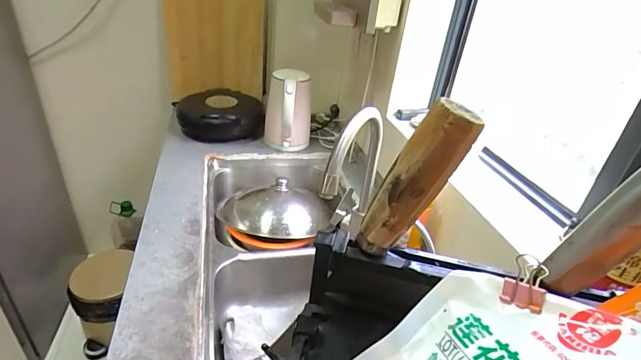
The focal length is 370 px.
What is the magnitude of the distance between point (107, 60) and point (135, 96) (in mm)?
159

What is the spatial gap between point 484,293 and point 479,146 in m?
0.689

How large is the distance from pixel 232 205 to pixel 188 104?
384 mm

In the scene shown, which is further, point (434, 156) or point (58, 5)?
point (58, 5)

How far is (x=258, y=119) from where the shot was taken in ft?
4.164

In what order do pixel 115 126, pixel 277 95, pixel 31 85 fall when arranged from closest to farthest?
pixel 277 95
pixel 31 85
pixel 115 126

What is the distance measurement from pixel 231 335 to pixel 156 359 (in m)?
0.218

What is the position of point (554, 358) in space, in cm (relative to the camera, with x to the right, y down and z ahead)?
(10.1, 7.7, 16.2)

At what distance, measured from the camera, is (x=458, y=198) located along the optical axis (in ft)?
2.449

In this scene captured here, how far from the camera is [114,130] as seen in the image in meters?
1.565

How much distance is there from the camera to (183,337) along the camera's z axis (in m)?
0.604

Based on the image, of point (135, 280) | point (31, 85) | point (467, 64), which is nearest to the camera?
point (135, 280)

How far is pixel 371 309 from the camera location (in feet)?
0.862

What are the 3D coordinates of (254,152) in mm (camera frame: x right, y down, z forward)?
(-213, -90, 1213)

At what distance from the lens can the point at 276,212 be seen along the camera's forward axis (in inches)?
38.58

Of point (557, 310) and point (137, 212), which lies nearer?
point (557, 310)

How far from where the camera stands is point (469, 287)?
208 millimetres

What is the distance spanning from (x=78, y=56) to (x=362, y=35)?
112.1 cm

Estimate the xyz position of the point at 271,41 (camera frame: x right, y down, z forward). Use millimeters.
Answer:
(-179, -506, 1369)

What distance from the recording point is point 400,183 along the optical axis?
0.676ft

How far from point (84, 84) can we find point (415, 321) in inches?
66.40

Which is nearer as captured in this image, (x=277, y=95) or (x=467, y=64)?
(x=467, y=64)

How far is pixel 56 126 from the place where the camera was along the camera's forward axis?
5.093 ft
